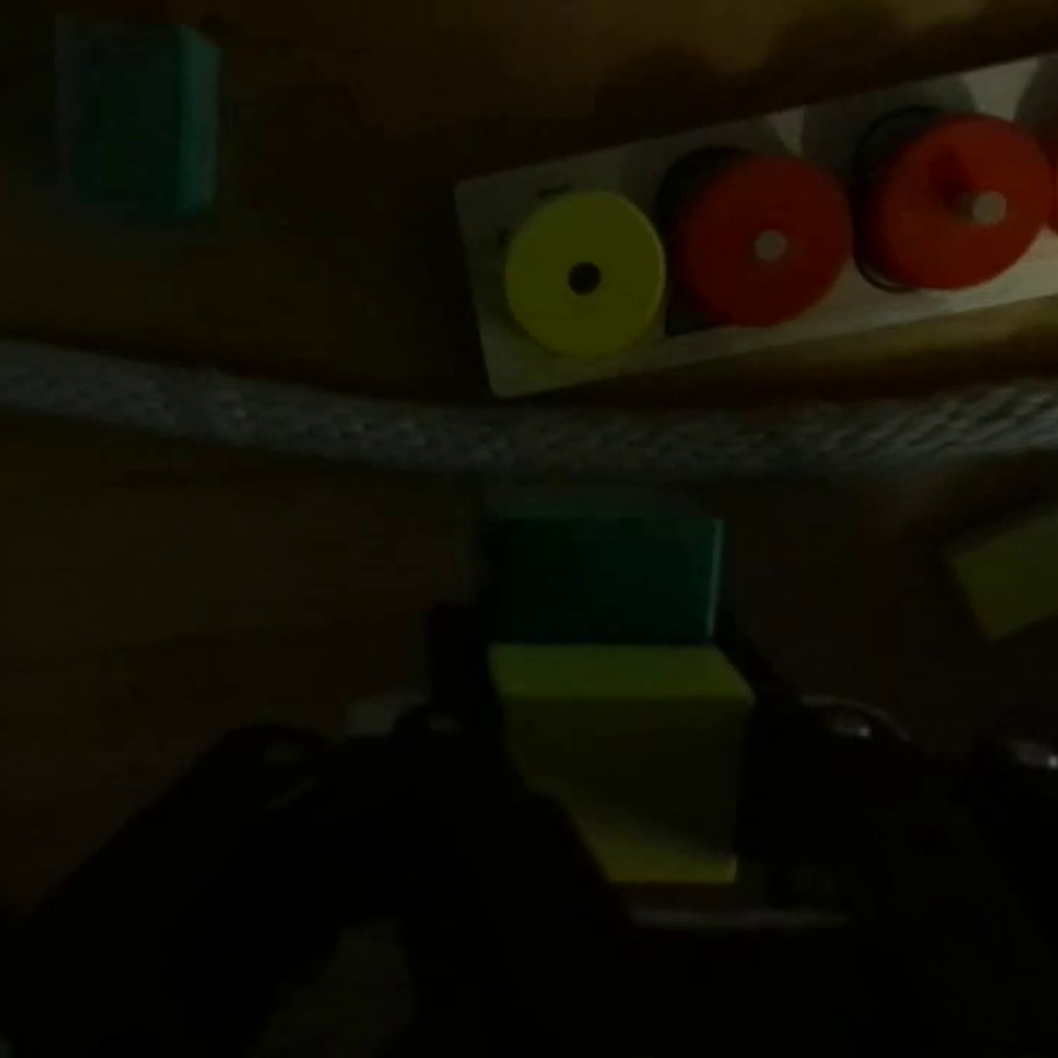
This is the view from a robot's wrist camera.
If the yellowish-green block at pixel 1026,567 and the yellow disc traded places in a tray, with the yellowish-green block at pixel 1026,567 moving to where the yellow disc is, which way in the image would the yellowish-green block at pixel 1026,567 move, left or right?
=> Left.
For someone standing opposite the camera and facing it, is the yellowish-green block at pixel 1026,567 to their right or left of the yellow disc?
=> Left.
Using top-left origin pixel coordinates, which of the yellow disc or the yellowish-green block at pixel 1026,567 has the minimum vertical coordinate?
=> The yellow disc.
